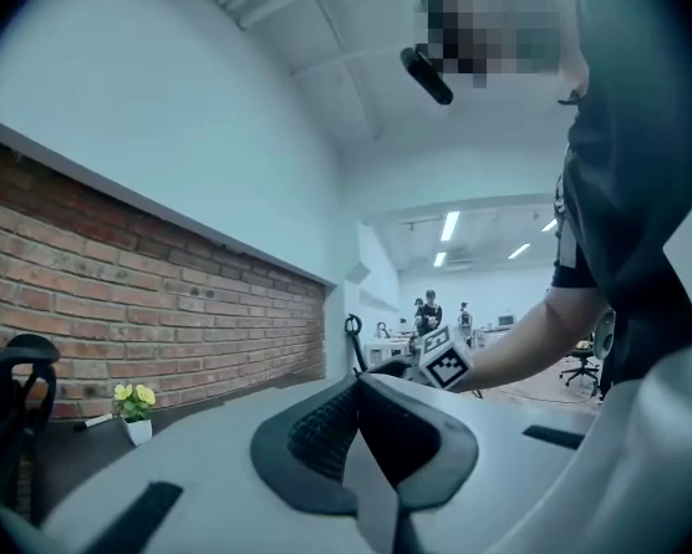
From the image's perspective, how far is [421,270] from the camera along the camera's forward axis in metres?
5.095

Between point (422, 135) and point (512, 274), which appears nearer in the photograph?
point (422, 135)

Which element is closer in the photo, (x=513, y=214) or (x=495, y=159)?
(x=495, y=159)

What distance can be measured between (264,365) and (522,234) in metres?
5.645

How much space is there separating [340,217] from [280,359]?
1412mm

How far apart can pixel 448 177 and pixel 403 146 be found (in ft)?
2.186

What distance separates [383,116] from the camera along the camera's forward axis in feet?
6.019

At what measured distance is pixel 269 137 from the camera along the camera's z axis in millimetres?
939

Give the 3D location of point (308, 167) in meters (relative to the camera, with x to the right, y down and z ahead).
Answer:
(-0.303, -0.876, 1.369)

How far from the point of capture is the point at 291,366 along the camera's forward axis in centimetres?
115.3

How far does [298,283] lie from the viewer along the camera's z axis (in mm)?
1360

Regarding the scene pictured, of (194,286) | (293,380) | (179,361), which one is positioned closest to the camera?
(179,361)

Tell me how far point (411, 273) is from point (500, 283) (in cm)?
252.8

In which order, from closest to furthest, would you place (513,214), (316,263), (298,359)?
(298,359) < (316,263) < (513,214)

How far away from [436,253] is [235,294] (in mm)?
4930

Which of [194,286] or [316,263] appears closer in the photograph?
[194,286]

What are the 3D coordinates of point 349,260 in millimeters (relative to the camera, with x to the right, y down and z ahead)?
(29, -149, 1712)

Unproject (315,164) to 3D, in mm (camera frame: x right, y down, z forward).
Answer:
(-266, -976, 1492)

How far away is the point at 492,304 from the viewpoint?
4.244 m

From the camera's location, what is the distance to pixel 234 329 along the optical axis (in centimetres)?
80.6

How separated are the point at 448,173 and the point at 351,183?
1.058m

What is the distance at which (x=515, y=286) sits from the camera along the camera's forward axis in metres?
4.047

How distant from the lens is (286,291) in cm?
122.7
